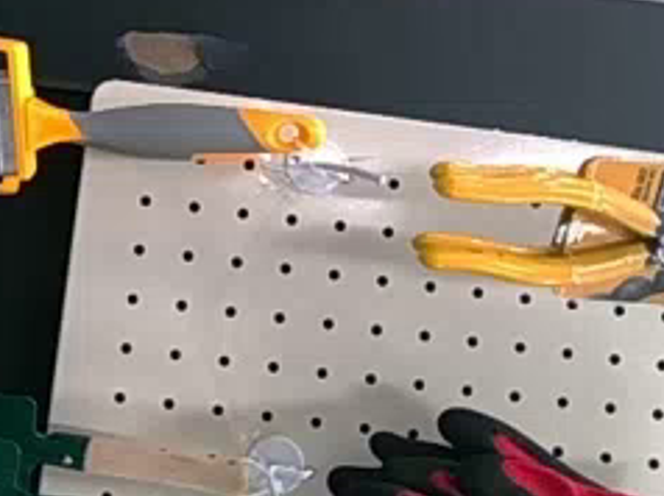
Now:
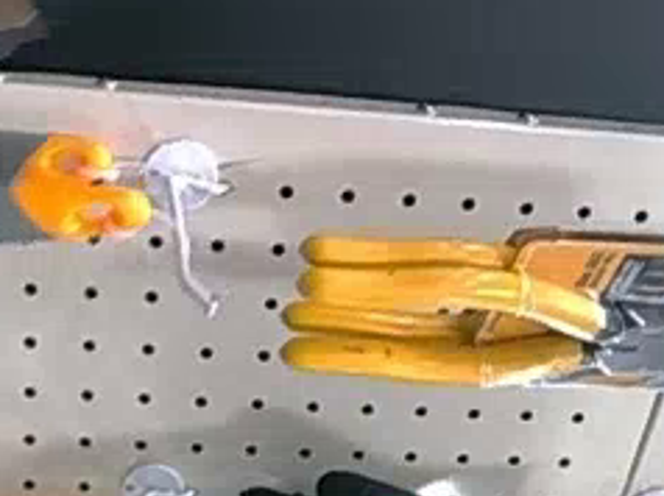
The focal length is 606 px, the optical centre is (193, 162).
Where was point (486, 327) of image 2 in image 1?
[572, 239]
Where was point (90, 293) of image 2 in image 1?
[236, 262]
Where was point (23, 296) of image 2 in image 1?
[182, 262]
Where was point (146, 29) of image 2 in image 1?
[279, 75]
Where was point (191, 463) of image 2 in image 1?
[310, 439]
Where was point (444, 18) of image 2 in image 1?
[498, 76]
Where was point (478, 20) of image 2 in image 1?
[523, 79]
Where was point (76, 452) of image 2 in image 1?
[209, 420]
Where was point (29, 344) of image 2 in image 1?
[180, 307]
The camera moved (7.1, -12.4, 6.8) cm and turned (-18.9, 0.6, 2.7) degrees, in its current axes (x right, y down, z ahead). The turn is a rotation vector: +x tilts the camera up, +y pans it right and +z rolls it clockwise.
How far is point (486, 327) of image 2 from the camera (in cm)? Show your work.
In image 1: (572, 239)
Lens distortion: small
With the camera's turn undone = (572, 239) rotated by (18.9, -0.6, -2.7) degrees = (568, 19)
Parallax in y = 19 - 327 = -308 px
Pixels from centre = 19 - 162 = -143 px
Depth = (focal length * move down - pixels from centre * move ahead) / parallax = (606 * (-12.4) - (-143) * 6.8) / (-308) = (-7514.4 - (-972.4)) / (-308) = -6542 / (-308) = 21.2 cm
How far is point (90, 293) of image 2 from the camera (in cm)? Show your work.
In image 1: (236, 262)
Lens distortion: small
With the camera's turn undone = (236, 262) rotated by (18.9, -0.6, -2.7) degrees = (230, 58)
Parallax in y = 58 - 293 = -235 px
Pixels from centre = 58 - 162 = -104 px
Depth = (focal length * move down - pixels from centre * move ahead) / parallax = (606 * (-12.4) - (-104) * 6.8) / (-235) = (-7514.4 - (-707.2)) / (-235) = -6807.2 / (-235) = 29.0 cm
